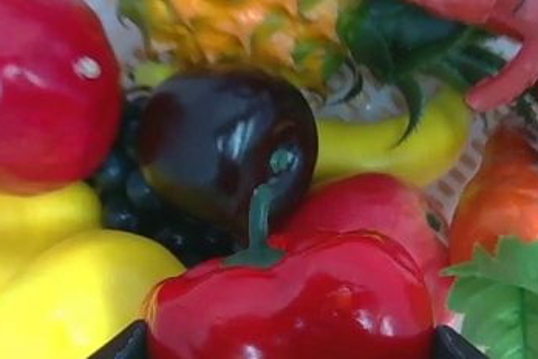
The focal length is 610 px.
Would the left arm have the shorter reach to the orange carrot, if arms stood at the photo's left and right edges?
no
In a horizontally flipped, selfie-style version of this photo, is the orange carrot on the left or right?
left
